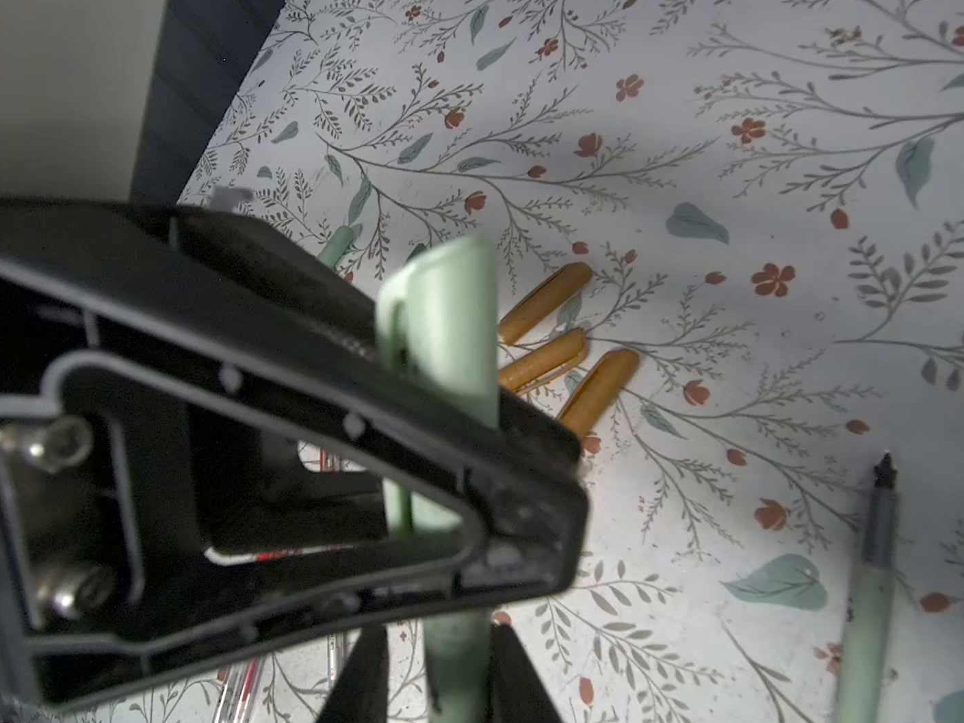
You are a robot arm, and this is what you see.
**Euclidean distance, fingertips → the slim green pen seen at (875, 575)? Give it in meters. Digits only.**
0.17

